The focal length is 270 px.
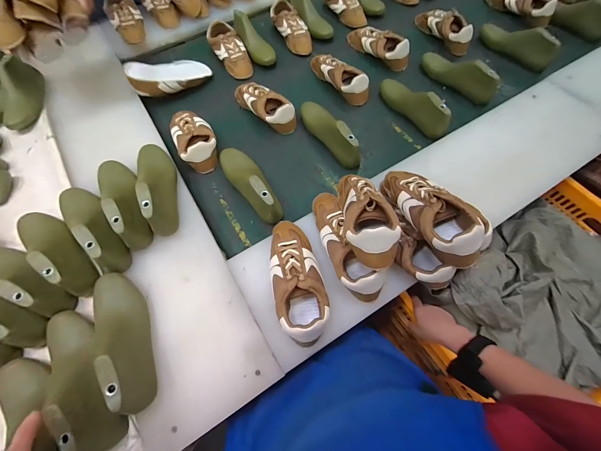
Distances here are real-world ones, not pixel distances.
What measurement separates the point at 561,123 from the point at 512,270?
0.452 meters

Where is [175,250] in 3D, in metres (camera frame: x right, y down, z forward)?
(-0.266, 0.053, 0.567)

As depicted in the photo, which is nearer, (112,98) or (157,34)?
(112,98)

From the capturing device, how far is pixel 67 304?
51.9 cm

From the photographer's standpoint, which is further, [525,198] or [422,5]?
[422,5]

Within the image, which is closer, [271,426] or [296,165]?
[271,426]

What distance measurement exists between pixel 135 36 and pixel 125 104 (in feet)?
0.930

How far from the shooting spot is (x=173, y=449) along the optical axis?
42.4 centimetres

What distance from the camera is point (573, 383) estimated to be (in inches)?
21.03

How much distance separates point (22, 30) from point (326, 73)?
0.718 meters

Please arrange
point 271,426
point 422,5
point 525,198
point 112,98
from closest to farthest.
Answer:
point 271,426 < point 112,98 < point 525,198 < point 422,5

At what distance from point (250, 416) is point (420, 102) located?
807 mm

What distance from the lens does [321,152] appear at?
71.0 centimetres

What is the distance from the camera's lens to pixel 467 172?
1.008m

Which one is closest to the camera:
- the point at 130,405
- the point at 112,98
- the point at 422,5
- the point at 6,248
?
the point at 130,405

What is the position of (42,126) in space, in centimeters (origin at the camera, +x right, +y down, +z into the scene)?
(-71.3, -27.5, 73.8)

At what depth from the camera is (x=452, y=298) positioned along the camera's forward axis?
1.898 feet

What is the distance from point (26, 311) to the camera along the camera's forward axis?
47.2 centimetres

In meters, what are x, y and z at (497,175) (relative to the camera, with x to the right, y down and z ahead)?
(0.676, -0.171, 0.916)

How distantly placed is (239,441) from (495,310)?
0.550 m

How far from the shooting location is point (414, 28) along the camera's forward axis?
948 mm

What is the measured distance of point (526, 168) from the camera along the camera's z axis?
0.821 m

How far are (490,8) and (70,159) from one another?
1546mm
